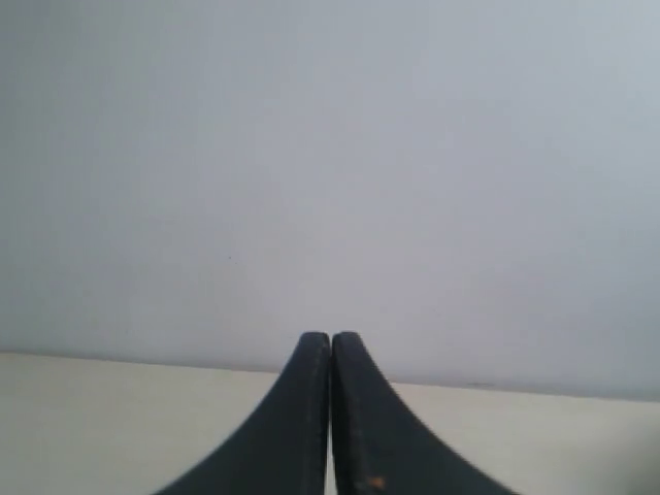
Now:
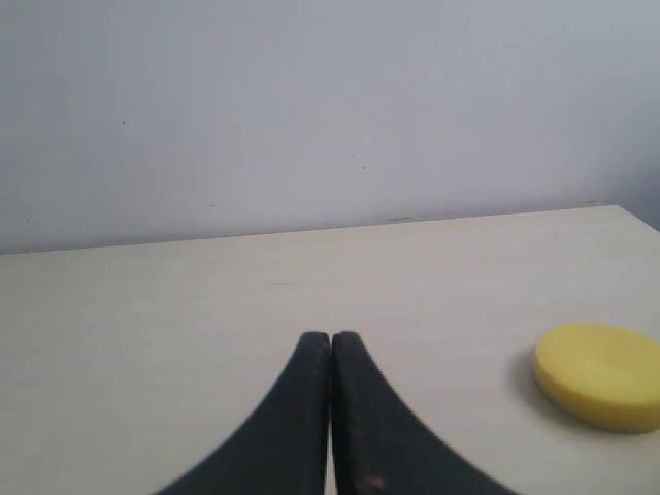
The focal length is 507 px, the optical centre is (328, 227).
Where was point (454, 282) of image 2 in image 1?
[542, 482]
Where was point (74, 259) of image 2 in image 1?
[164, 380]
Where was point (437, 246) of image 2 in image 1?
[524, 431]
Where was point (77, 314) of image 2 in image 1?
[160, 447]
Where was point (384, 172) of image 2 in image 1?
[472, 339]
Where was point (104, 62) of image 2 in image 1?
[227, 210]
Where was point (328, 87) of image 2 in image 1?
[425, 252]
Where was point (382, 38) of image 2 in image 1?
[482, 216]
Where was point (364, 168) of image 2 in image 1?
[452, 332]
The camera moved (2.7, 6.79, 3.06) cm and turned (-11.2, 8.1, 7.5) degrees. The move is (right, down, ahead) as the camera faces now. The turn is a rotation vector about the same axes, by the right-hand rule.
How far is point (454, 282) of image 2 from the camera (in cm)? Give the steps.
Same point in image 1: (542, 482)
Lens distortion: small
Corrected for the turn = (542, 482) rotated by (11.2, -8.1, -7.5) degrees = (472, 337)
Parallax in y = 337 − 282 = 55 px
Pixels from centre = 337 − 227 = 110 px
Depth = (focal length × move down − pixels from centre × move ahead) ÷ parallax = (507 × 6.79 − 110 × 3.06) ÷ 55 = (3442.53 − 336.6) ÷ 55 = 3105.93 ÷ 55 = 56.5 cm
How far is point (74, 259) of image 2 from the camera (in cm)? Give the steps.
Same point in image 1: (164, 380)
Lens distortion: small
Corrected for the turn = (164, 380) rotated by (11.2, -8.1, -7.5) degrees = (105, 307)
Parallax in y = 307 − 259 = 48 px
Pixels from centre = 307 − 227 = 80 px
Depth = (focal length × move down − pixels from centre × move ahead) ÷ parallax = (507 × 6.79 − 80 × 3.06) ÷ 48 = (3442.53 − 244.8) ÷ 48 = 3197.73 ÷ 48 = 66.6 cm
